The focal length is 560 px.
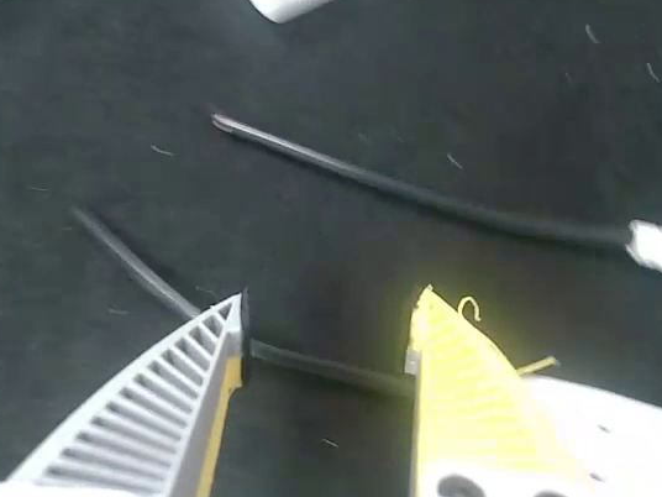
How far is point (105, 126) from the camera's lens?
0.562 ft

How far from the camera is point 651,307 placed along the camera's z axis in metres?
0.176

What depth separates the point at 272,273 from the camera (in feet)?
0.546

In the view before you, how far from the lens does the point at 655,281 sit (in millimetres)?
178

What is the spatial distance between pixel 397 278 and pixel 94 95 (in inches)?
4.34

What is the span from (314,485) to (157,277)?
72 mm

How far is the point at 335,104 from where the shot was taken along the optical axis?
0.592 ft

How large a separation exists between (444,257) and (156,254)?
0.086 meters

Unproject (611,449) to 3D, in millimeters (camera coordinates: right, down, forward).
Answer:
(71, 50, 147)

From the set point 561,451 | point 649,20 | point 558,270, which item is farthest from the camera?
point 649,20

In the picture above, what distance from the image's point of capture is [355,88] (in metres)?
0.182

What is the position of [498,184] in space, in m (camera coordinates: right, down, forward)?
(0.053, -0.020, 0.180)

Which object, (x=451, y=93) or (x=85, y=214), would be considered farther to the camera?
(x=451, y=93)

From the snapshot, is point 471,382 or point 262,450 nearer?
point 471,382

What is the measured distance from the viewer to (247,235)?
0.552 ft

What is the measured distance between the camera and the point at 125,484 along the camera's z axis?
0.076 m

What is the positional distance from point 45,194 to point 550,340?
0.156 m
